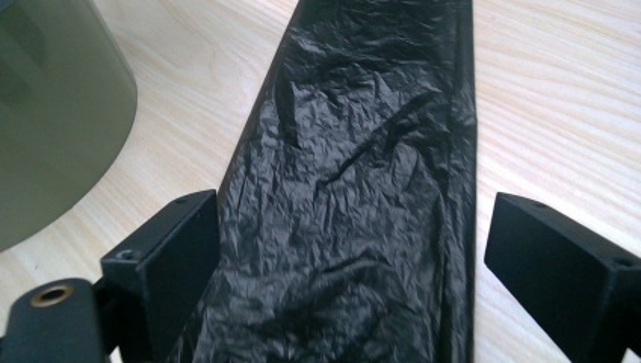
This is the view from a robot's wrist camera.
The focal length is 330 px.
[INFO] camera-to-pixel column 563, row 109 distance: 0.178 m
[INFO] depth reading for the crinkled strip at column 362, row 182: 0.156 m
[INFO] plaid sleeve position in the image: no plaid sleeve in view
